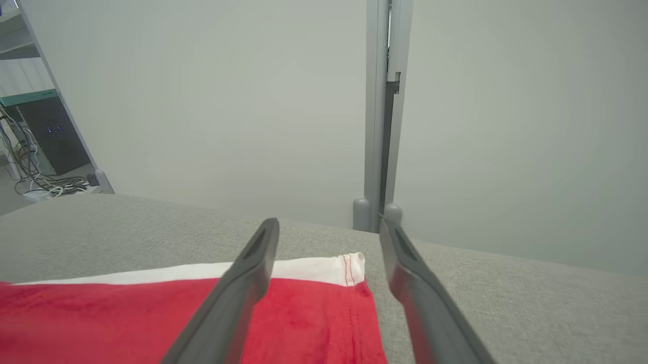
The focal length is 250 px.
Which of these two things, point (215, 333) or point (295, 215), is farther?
point (295, 215)

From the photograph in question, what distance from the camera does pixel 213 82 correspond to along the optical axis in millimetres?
574

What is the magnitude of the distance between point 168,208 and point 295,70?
1.146 feet

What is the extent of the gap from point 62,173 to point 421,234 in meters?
2.113

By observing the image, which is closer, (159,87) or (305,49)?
(305,49)

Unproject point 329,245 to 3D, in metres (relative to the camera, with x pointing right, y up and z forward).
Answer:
(0.005, -0.045, 0.253)

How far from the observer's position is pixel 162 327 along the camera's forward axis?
150 mm

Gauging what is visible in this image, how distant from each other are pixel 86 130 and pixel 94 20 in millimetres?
386

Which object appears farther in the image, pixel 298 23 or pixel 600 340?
pixel 298 23

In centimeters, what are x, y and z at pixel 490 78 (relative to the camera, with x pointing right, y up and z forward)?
(26.3, 19.4, 38.6)

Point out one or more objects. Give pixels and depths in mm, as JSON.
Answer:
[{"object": "grey upright post", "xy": [378, 127], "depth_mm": 503}]

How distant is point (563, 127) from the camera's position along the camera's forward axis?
0.378 m

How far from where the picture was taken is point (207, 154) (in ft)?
2.266

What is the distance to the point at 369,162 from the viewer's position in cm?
54.2

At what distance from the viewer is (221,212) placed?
0.338 m

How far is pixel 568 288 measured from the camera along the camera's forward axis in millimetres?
191

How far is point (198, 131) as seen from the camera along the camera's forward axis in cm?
66.0

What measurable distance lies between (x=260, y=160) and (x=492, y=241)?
55.9 centimetres
